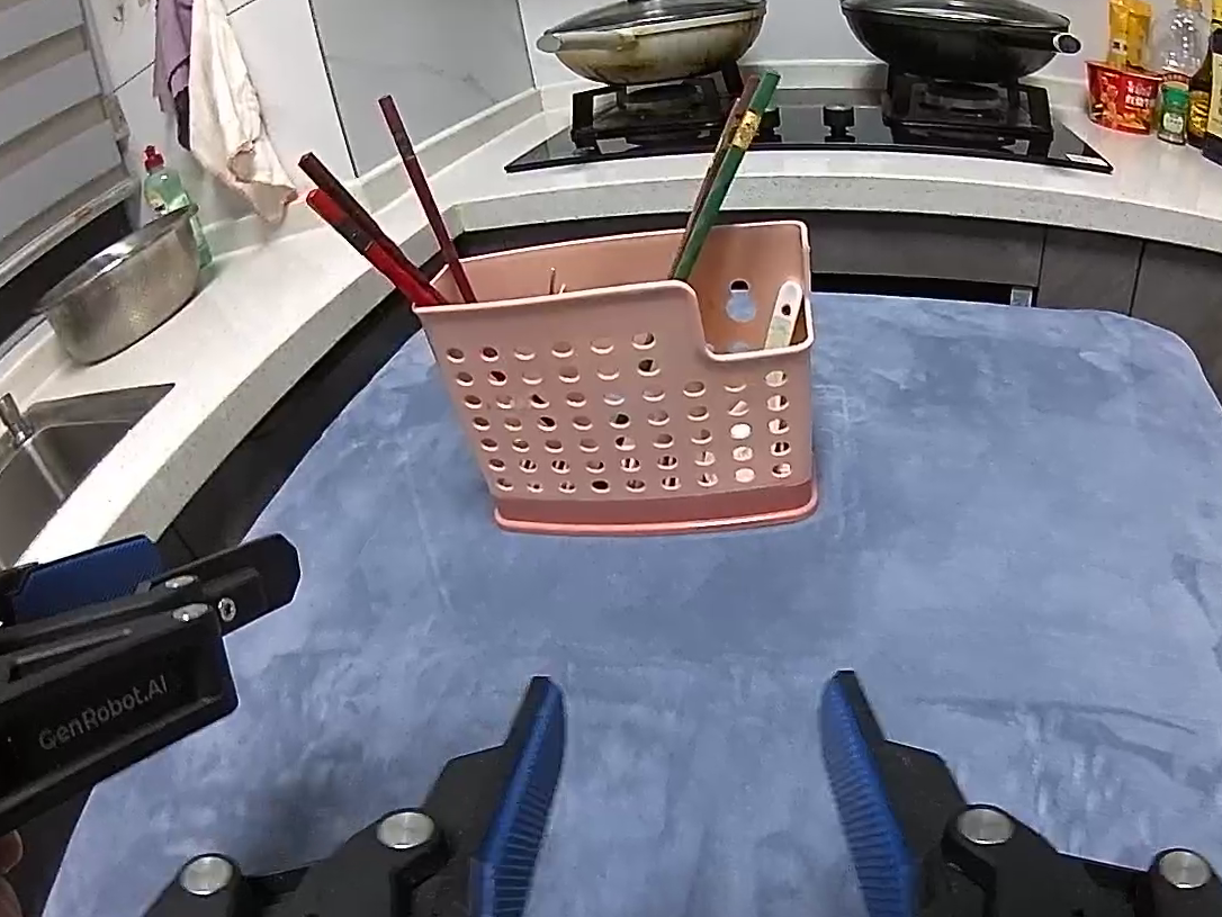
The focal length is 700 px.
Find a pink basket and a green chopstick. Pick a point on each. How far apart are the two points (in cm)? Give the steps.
Pink basket: at (616, 404), depth ≈ 32.6 cm
Green chopstick: at (772, 79), depth ≈ 25.5 cm
Gap in the image plane ≈ 15.2 cm
Depth gap = 32.6 − 25.5 = 7.1 cm
Straight-line distance = √(gap in the image plane² + depth gap²) = √(15.2² + 7.1²) = 16.8 cm
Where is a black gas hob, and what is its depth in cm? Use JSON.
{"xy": [915, 115], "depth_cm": 78.0}
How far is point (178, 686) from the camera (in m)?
0.10
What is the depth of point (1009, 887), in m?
0.07
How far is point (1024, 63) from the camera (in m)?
0.68
